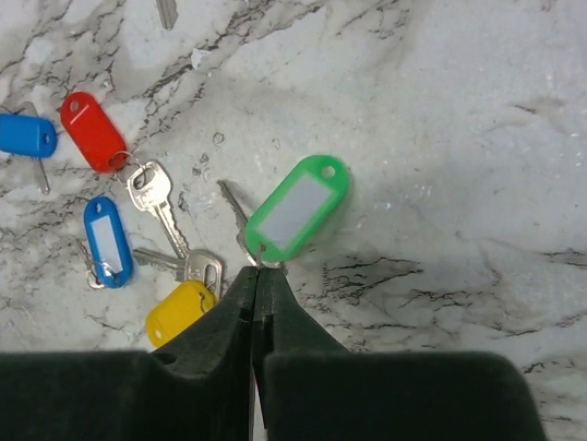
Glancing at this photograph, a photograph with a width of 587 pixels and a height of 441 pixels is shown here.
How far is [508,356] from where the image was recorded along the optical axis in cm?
15.3

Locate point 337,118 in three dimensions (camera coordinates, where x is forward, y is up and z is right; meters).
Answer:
(0.168, 0.040, 0.017)

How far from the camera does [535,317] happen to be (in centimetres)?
14.9

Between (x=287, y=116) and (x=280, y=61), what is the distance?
22mm

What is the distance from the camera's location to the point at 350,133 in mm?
167

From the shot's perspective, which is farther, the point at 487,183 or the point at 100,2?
the point at 100,2

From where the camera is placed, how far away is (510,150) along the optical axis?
0.146m

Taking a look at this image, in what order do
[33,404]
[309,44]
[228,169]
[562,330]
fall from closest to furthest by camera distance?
[33,404], [562,330], [309,44], [228,169]

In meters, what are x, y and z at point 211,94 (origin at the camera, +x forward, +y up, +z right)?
(0.189, 0.056, -0.036)

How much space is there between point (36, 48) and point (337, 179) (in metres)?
0.187

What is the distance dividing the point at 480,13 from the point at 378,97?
42 millimetres

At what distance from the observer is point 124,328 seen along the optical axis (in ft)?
0.744

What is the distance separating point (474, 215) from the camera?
153 millimetres

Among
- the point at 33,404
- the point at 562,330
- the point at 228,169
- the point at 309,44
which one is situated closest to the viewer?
the point at 33,404

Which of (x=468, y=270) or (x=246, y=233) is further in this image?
(x=246, y=233)

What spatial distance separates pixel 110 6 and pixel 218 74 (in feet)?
0.237

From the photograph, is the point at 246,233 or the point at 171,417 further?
the point at 246,233

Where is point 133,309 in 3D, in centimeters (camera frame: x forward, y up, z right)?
(22.2, -4.7, -8.4)

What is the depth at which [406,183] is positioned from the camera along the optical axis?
6.32 inches

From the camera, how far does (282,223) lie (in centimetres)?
17.1

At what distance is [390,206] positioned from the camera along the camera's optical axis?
16.4cm

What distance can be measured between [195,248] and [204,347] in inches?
5.01
